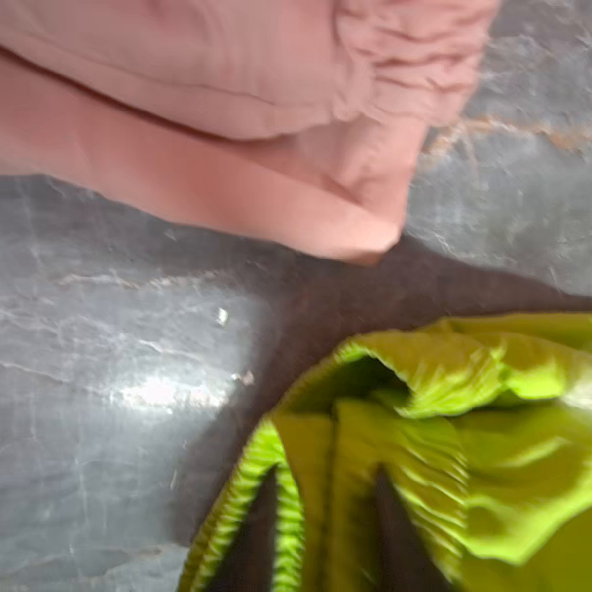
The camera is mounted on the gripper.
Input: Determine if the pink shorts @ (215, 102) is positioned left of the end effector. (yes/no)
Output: Yes.
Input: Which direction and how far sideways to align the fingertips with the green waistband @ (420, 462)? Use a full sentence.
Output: The lateral move that lines the hand up with the green waistband @ (420, 462) is 2.5 cm right.
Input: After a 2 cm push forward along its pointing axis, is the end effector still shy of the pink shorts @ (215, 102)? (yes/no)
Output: Yes.
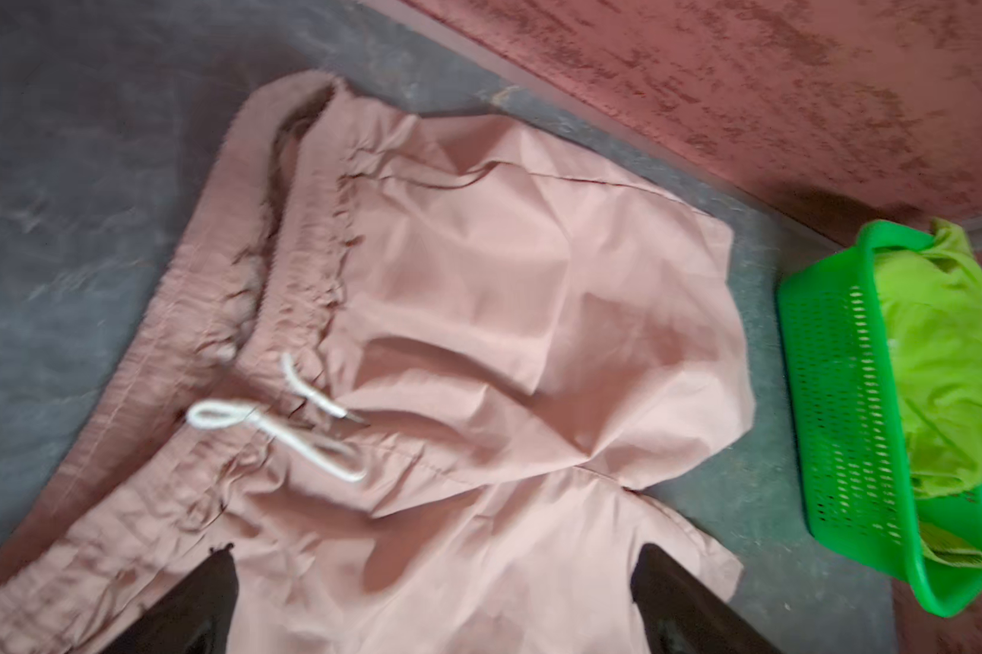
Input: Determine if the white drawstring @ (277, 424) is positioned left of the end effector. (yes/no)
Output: Yes.
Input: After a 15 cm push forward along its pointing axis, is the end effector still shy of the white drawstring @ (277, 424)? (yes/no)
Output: No.
